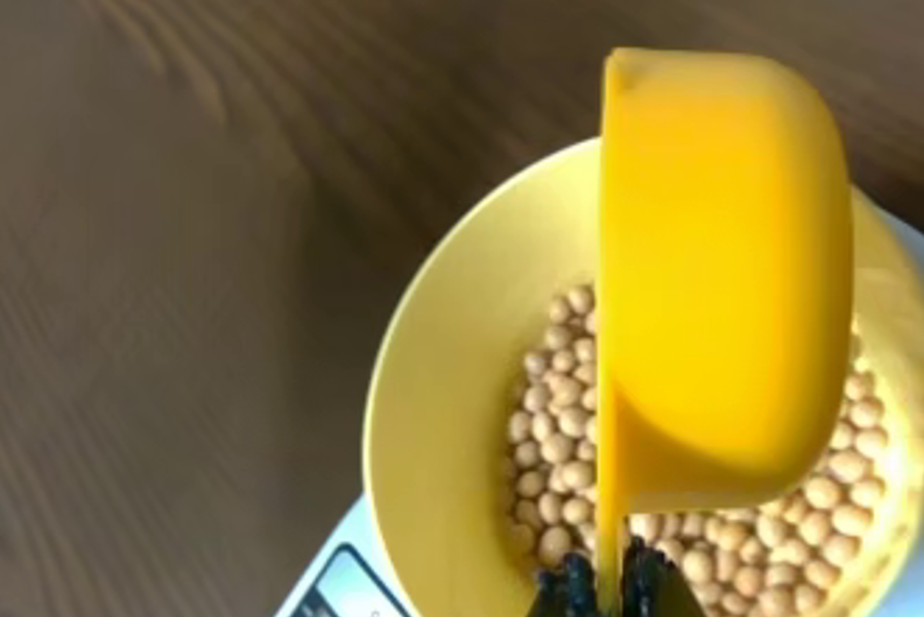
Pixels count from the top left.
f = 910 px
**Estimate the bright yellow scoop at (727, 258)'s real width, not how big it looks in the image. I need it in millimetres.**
Approximately 28 millimetres.

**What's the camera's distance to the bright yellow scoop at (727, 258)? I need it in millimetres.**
Approximately 100 millimetres.

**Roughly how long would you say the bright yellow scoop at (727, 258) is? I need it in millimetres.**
Approximately 56 millimetres.

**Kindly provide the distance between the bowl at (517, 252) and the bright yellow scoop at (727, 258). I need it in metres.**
Approximately 0.118 metres.

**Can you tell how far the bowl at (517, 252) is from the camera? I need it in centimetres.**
Approximately 21.4 centimetres.

